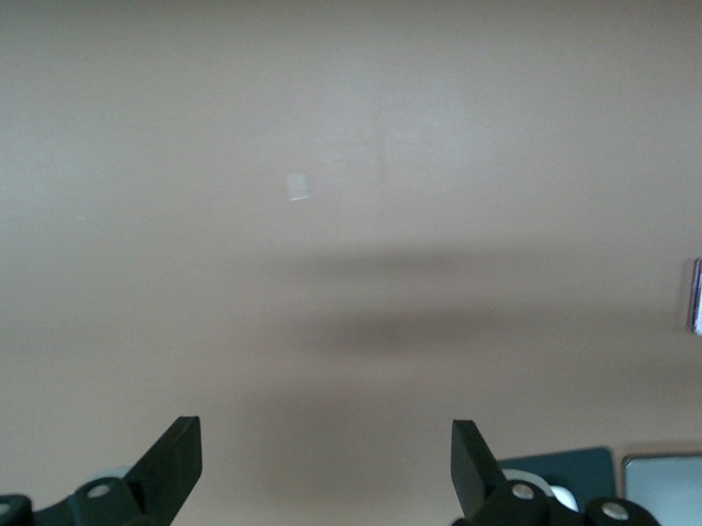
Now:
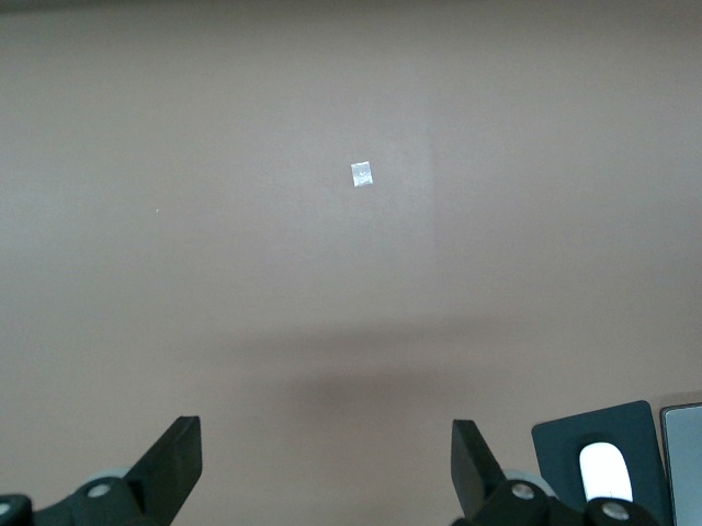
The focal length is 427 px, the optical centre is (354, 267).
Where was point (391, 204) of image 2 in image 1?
[331, 223]
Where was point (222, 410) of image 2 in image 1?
[159, 427]
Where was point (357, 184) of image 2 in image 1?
[293, 199]
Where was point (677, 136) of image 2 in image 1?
[675, 152]
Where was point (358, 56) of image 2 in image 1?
[294, 48]
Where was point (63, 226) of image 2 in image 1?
out of view
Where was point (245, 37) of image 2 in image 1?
[166, 25]
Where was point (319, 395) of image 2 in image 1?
[256, 419]
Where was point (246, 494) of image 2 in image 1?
[185, 508]
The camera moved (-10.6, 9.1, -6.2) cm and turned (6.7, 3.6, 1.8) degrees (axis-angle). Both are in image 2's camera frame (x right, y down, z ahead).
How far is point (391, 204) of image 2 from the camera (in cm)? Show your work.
In image 1: (331, 223)
Lens distortion: small
Without the rotation = (331, 223) rotated by (-6.7, -3.6, -1.8) degrees = (304, 274)
Shift in x = 304 - 391 = -87 px
Pixels from centre = 304 - 354 = -50 px
Depth = (focal length * move right - pixels from centre * move ahead) / shift = (427 * (-10.6) - (-50) * (-6.2)) / (-87) = (-4526.2 - 310) / (-87) = -4836.2 / (-87) = 55.6 cm
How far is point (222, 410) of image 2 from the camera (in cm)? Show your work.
In image 1: (159, 427)
Lens distortion: small
Without the rotation = (159, 427) rotated by (-6.7, -3.6, -1.8) degrees = (120, 500)
Shift in x = 120 - 222 = -102 px
Pixels from centre = 120 - 354 = -234 px
Depth = (focal length * move right - pixels from centre * move ahead) / shift = (427 * (-10.6) - (-234) * (-6.2)) / (-102) = (-4526.2 - 1450.8) / (-102) = -5977 / (-102) = 58.6 cm
